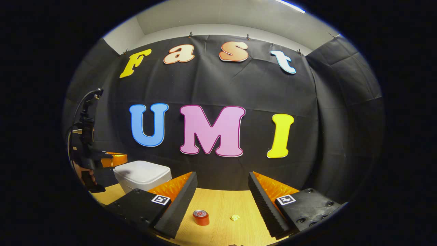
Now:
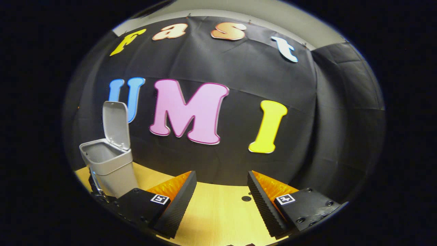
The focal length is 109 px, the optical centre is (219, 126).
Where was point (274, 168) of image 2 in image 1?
[291, 170]
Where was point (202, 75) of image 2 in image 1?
[221, 99]
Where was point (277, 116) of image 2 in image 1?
[286, 125]
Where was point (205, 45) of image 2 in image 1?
[216, 69]
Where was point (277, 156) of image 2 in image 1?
[292, 159]
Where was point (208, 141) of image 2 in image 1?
[233, 154]
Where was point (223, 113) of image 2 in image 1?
[243, 129]
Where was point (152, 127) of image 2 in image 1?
[182, 147]
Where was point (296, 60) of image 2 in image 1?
[294, 71]
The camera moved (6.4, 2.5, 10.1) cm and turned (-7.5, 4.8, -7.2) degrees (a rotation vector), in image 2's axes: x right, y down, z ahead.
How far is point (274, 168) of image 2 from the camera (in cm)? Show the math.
Same point in image 1: (291, 170)
Lens distortion: too large to triangulate
Depth ≈ 56.5 cm
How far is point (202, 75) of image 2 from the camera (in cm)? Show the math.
Same point in image 1: (221, 99)
Lens distortion: too large to triangulate
Depth ≈ 43.1 cm
